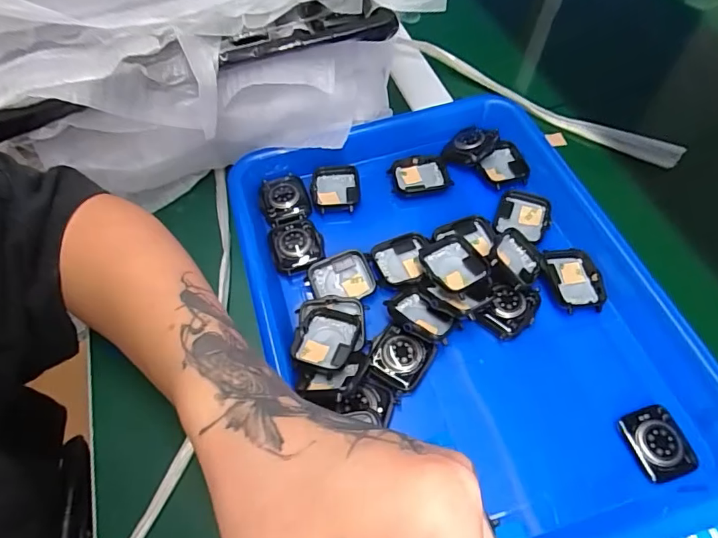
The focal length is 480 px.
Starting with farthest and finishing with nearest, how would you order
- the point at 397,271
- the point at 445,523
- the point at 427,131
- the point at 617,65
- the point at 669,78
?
the point at 669,78 → the point at 617,65 → the point at 427,131 → the point at 397,271 → the point at 445,523

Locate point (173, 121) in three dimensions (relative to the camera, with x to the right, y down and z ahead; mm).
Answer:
(-127, -101, 328)

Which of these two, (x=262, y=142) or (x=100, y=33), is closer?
(x=100, y=33)

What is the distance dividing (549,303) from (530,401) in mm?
68

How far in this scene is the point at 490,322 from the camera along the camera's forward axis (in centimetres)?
31.9

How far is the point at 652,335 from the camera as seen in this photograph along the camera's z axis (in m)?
0.317

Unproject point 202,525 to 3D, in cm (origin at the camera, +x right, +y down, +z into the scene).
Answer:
(-9.4, 15.4, 28.4)

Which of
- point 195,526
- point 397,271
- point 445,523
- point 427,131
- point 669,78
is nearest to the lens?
point 445,523

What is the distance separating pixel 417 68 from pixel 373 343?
1.039ft

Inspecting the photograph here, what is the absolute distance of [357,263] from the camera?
0.348m

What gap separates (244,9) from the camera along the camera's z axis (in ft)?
1.010

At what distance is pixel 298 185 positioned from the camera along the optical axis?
1.288 feet

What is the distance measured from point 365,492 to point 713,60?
1.965m

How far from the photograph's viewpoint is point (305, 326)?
0.315 m

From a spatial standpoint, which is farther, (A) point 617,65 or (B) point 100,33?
(A) point 617,65

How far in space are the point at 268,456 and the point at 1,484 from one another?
226 millimetres

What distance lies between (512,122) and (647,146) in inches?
4.44

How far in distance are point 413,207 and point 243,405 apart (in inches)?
10.13

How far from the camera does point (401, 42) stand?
19.01 inches

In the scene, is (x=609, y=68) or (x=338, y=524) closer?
(x=338, y=524)

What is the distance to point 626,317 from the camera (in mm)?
324

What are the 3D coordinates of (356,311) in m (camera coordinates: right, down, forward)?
(-0.002, 0.028, 0.321)

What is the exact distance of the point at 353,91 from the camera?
0.392m
